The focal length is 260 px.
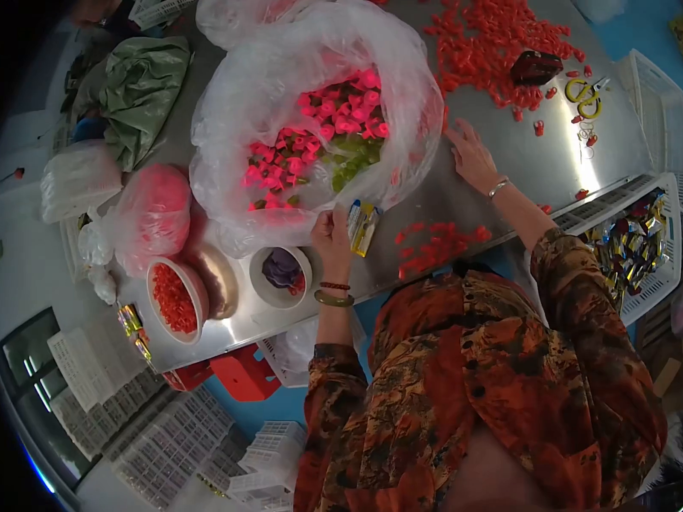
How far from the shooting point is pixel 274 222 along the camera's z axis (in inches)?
22.24

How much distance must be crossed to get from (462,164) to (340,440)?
474 millimetres

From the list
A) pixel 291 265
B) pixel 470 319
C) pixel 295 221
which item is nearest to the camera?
pixel 470 319

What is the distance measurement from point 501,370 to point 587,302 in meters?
0.15

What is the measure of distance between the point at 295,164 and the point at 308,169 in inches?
1.57

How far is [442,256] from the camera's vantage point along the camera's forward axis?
546 mm

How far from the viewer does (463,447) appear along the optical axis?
15.1 cm

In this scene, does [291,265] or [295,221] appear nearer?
[295,221]

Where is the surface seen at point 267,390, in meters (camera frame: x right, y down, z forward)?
(-0.392, 0.658, 1.153)

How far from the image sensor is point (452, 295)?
390 millimetres

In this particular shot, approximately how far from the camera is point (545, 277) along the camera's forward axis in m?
0.30

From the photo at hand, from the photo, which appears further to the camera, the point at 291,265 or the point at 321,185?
the point at 291,265

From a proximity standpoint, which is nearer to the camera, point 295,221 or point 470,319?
point 470,319

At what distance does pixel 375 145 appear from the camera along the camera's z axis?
529mm

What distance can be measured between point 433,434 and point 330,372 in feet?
0.78

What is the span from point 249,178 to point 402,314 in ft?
1.60

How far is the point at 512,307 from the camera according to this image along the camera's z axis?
346 millimetres

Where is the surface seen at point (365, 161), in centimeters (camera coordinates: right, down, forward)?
(4.7, -20.3, 53.8)

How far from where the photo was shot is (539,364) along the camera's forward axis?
0.606 ft

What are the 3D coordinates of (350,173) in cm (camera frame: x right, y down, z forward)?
(1.7, -17.8, 55.3)

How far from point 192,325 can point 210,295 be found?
13.0 centimetres

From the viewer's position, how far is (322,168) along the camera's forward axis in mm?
582

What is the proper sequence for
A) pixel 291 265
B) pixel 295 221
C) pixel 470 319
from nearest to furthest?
pixel 470 319 < pixel 295 221 < pixel 291 265
